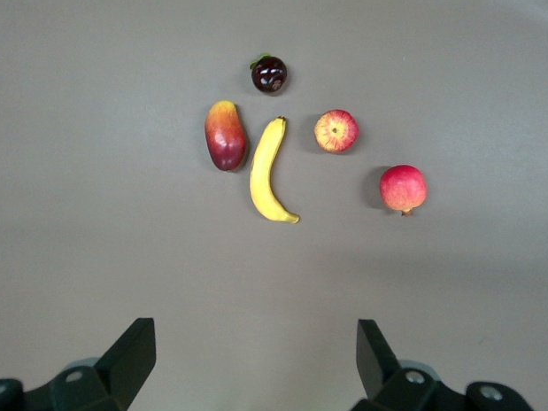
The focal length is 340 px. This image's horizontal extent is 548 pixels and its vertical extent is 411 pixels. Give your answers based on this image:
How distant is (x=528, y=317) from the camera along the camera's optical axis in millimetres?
623

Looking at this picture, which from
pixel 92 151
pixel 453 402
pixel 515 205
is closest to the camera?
pixel 453 402

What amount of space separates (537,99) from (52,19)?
0.885 metres

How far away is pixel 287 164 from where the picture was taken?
635 mm

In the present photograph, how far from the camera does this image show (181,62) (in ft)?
2.068

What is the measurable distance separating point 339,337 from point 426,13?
23.90 inches

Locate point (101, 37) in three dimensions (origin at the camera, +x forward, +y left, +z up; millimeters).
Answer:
(639, 322, 313)

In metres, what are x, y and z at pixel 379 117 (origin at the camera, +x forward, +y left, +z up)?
(0.609, -0.188, 0.157)

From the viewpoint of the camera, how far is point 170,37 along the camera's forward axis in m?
0.627

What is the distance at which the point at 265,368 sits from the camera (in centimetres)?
68.9

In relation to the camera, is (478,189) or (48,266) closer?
(478,189)

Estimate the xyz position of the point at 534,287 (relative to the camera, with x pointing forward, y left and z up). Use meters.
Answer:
(0.615, -0.475, -0.150)

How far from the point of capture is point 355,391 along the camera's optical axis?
2.217 ft

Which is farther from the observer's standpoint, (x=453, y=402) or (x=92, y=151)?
(x=92, y=151)

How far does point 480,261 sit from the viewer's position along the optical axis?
0.619 meters

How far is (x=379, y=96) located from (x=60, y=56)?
600mm

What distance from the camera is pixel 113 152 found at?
664 millimetres

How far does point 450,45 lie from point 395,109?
138 millimetres

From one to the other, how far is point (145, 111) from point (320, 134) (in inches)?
13.16

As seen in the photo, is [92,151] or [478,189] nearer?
[478,189]

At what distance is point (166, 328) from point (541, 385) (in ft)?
2.398

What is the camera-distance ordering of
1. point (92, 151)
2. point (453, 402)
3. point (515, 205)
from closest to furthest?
point (453, 402)
point (515, 205)
point (92, 151)

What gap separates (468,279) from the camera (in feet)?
2.051
